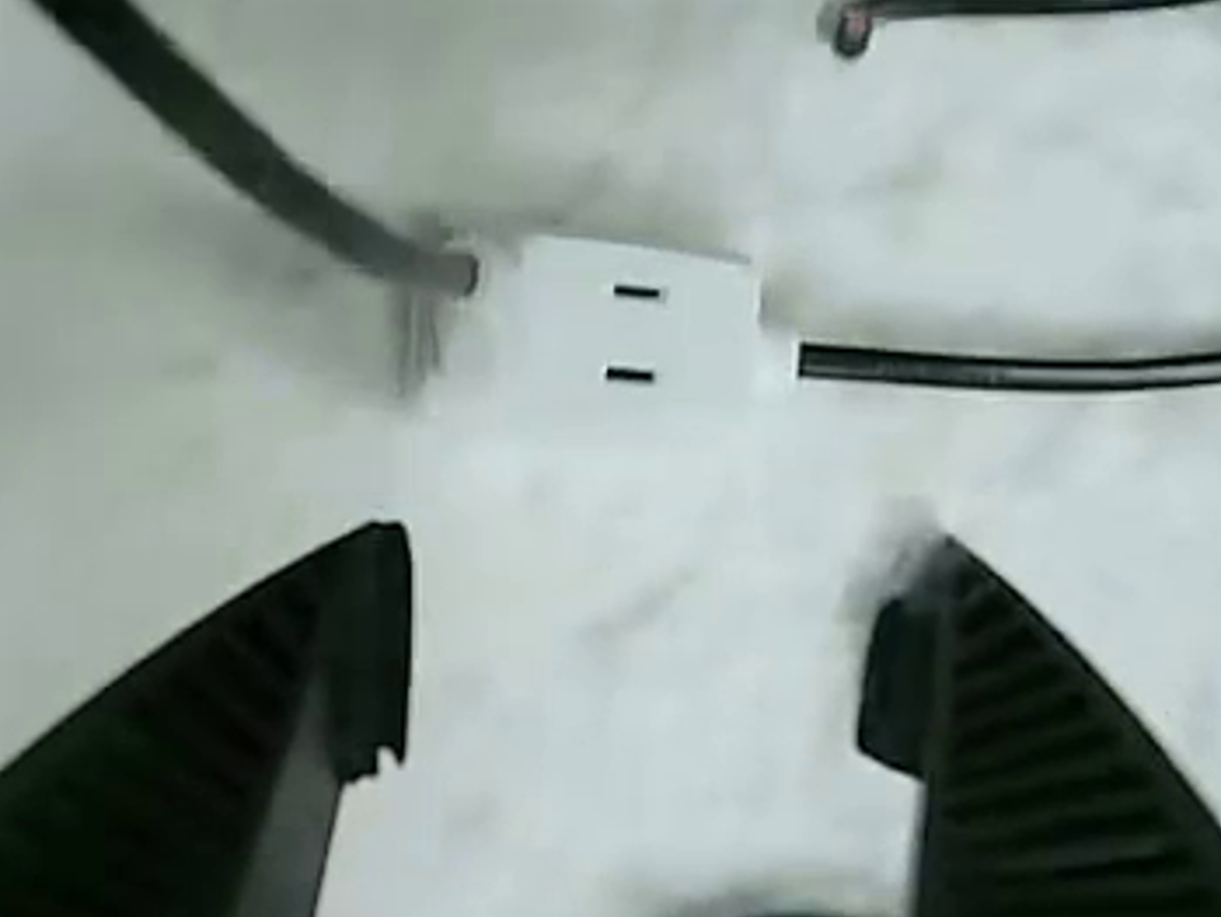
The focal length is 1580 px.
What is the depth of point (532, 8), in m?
0.246
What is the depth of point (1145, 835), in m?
0.096
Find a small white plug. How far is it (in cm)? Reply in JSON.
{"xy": [577, 326], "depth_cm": 23.7}
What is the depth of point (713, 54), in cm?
24.7
